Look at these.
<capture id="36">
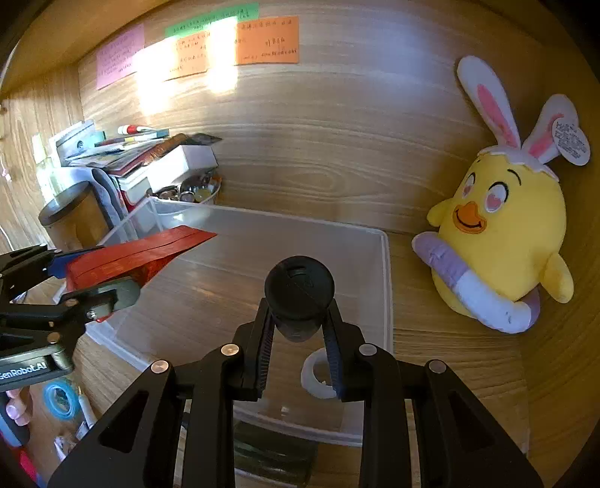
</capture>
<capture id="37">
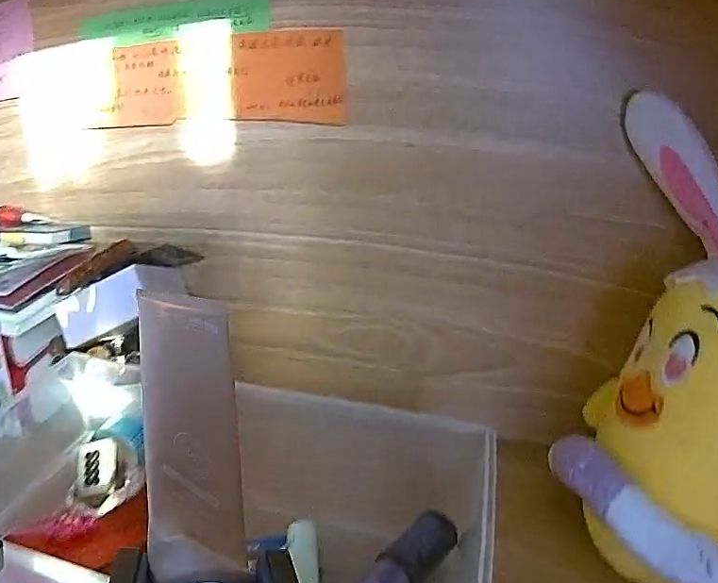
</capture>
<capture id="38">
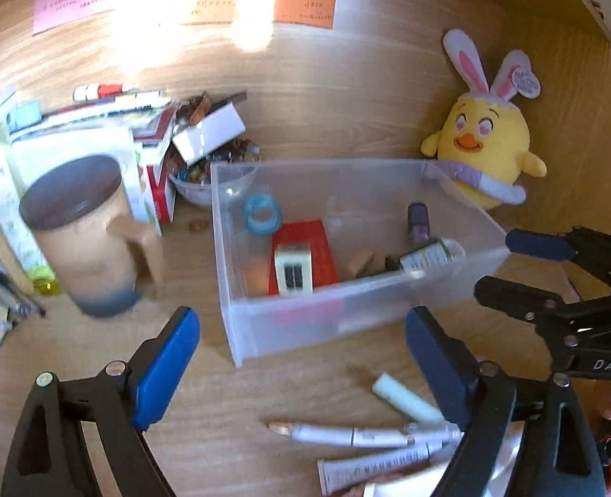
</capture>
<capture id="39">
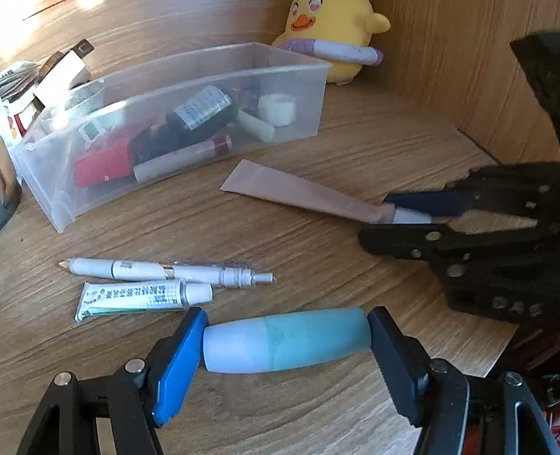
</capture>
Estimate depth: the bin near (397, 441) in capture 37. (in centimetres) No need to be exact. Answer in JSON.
{"result_cm": 30}
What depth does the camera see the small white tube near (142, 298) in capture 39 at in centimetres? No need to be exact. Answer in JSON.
{"result_cm": 12}
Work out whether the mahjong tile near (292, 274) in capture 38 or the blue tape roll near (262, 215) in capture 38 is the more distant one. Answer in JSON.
{"result": "blue tape roll"}
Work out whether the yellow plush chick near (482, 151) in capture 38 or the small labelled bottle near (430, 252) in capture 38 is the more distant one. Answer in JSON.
{"result": "yellow plush chick"}
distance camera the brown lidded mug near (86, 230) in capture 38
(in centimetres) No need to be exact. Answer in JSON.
{"result_cm": 14}
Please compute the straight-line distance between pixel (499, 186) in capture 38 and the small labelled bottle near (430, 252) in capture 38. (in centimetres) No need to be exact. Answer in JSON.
{"result_cm": 18}
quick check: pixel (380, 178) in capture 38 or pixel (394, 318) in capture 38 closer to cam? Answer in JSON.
{"result": "pixel (394, 318) in capture 38"}
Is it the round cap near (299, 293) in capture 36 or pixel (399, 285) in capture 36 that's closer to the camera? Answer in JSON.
{"result": "round cap near (299, 293) in capture 36"}
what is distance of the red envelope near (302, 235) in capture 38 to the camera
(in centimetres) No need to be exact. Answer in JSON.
{"result_cm": 29}
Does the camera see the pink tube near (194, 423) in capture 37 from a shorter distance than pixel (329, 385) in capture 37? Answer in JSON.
{"result": true}
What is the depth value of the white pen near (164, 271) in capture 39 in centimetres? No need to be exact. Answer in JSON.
{"result_cm": 13}
